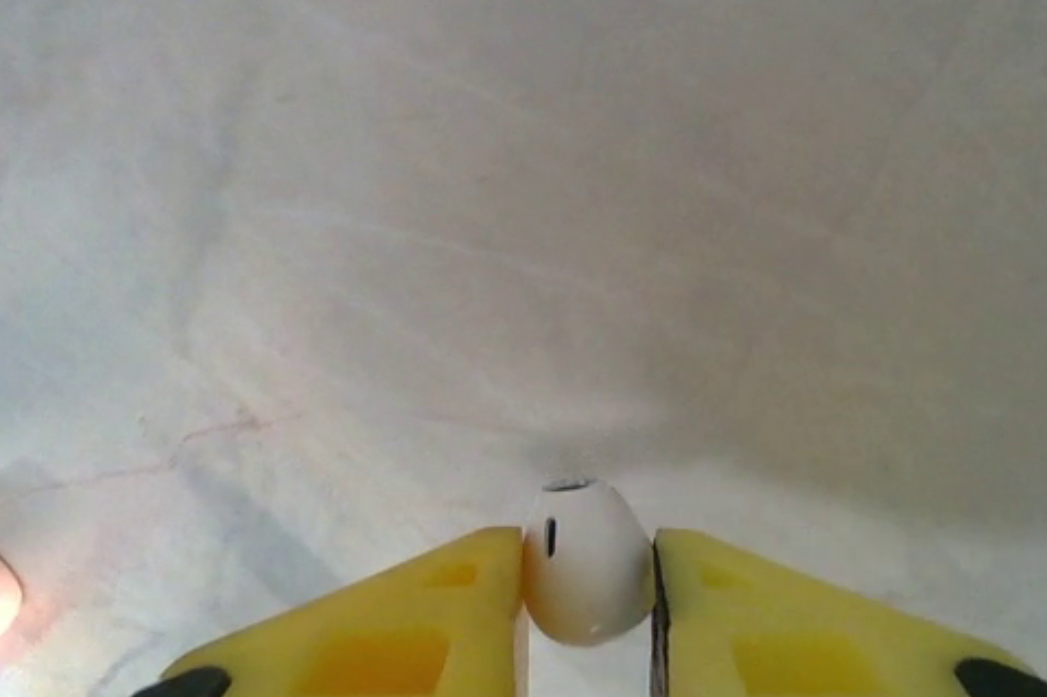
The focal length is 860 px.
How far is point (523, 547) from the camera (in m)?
0.089
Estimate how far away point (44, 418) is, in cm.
18.6
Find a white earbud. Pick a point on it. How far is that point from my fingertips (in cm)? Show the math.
Where the fingertips would meet: pixel (589, 575), depth ≈ 9.3 cm
White earbud: pixel (586, 562), depth ≈ 8.3 cm
Ahead = object depth - fingertip depth = 8.3 - 9.3 = -1.0 cm
Right of the fingertips ≈ 0.0 cm
Down from the fingertips ≈ -0.5 cm
Straight-line distance = sqrt(ahead^2 + right^2 + down^2) = sqrt((-1.0)^2 + 0.0^2 + (-0.5)^2) = 1.1 cm
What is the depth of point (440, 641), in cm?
6.9
